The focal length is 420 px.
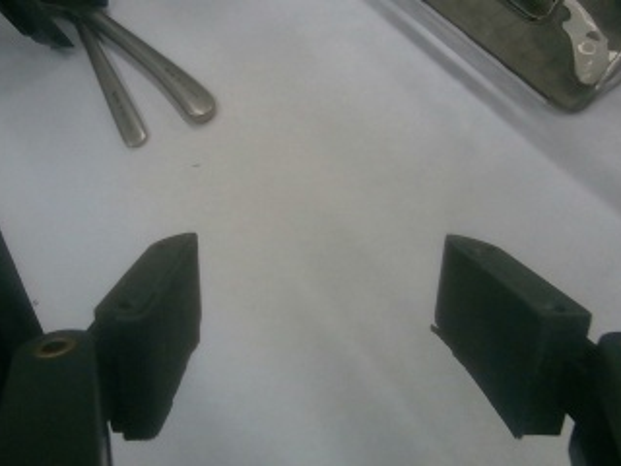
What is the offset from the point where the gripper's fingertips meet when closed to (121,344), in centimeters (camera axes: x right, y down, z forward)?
(-3.1, 1.1, -4.8)

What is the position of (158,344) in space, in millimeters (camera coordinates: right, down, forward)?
(-26, 19, 70)

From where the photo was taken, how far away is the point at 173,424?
16.8 cm

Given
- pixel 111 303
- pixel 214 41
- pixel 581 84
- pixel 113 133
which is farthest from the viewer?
pixel 214 41

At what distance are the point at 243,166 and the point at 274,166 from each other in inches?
0.62

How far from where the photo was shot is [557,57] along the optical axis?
19.6cm

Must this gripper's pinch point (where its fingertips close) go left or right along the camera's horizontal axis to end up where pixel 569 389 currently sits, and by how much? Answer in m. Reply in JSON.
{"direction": "right", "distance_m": 0.042}

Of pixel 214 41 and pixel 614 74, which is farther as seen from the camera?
pixel 214 41

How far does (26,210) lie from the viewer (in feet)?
0.679

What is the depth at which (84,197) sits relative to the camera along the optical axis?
0.684 ft

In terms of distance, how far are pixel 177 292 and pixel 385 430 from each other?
11.9cm

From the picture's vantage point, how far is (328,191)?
204mm

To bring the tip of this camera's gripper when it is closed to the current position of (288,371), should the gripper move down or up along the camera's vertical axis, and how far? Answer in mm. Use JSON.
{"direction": "down", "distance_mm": 51}

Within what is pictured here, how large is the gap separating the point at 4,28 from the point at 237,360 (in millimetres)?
262

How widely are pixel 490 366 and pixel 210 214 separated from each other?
0.149 meters

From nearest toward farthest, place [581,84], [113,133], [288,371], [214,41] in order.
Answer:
[288,371] < [581,84] < [113,133] < [214,41]

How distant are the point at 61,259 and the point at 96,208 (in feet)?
0.097

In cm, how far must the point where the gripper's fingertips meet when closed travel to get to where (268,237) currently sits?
8.6

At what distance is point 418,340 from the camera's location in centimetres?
17.7

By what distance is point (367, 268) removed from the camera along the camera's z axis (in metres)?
0.189

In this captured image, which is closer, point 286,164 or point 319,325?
point 319,325

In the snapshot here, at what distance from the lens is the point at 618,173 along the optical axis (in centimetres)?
20.1

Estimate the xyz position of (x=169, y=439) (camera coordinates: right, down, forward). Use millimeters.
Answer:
(-57, 84, 166)

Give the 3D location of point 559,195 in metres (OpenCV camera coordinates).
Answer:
(0.112, -0.017, 0.199)

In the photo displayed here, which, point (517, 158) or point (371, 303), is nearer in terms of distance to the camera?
point (371, 303)

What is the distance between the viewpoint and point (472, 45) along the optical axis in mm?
232

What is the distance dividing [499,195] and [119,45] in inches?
8.91
